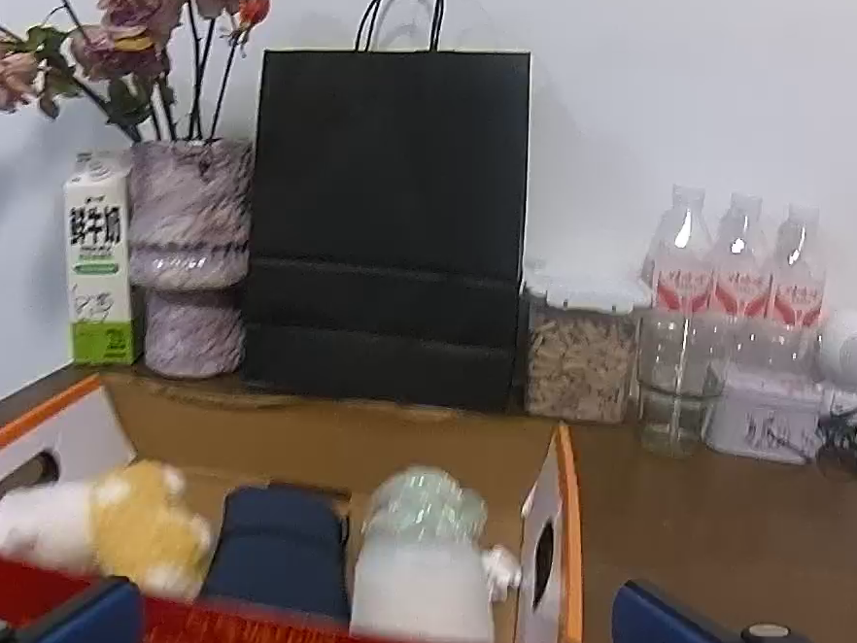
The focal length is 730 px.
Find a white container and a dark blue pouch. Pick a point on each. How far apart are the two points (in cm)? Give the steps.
White container: at (424, 581), depth: about 33.4 cm
Dark blue pouch: at (276, 546), depth: about 36.2 cm
Difference across the image: about 7.4 cm
Depth difference = 36.2 - 33.4 = 2.8 cm
Distance = sqrt(difference across the image^2 + depth difference^2) = sqrt(7.4^2 + 2.8^2) = 7.9 cm
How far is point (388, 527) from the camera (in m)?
0.387
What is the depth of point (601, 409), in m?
0.641
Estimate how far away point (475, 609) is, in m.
0.320
